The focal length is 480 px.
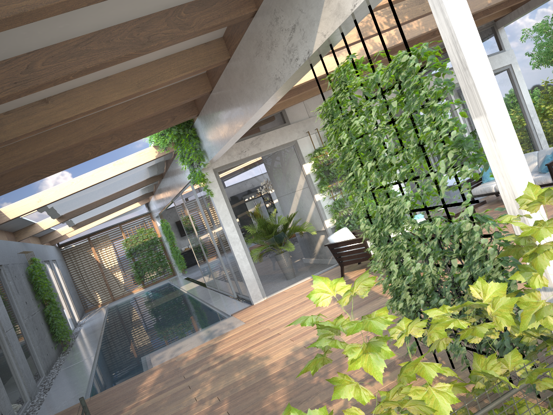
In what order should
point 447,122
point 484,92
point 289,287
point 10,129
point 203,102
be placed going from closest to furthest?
point 484,92 < point 447,122 < point 10,129 < point 203,102 < point 289,287

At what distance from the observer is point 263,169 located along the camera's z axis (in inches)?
368

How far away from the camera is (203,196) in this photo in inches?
398

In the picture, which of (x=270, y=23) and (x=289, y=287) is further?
(x=289, y=287)

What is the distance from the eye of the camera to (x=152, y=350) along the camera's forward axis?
888 centimetres

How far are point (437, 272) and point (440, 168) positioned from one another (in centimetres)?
88

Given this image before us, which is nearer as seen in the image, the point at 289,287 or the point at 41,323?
the point at 289,287

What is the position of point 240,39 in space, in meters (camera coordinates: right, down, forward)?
(-0.37, -1.75, 4.98)

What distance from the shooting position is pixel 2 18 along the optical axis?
2.67 meters

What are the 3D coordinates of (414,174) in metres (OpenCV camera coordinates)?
(0.93, -0.22, 3.23)

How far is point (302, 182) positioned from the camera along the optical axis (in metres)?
9.57

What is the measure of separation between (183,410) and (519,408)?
4.05 metres

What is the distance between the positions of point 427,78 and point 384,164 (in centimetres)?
70

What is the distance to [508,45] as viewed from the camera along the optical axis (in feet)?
37.8

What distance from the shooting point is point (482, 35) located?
1133cm

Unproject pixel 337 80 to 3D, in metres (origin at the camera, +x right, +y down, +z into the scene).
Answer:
(0.46, -0.96, 3.63)

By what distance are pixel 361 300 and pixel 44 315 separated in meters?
8.94

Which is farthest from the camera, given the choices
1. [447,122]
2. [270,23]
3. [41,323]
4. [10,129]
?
[41,323]

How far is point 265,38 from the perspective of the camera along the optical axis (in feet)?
14.4

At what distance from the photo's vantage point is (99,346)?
11536 millimetres

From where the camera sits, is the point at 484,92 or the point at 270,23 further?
the point at 270,23

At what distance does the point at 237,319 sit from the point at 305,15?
5.93m

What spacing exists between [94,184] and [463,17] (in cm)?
844
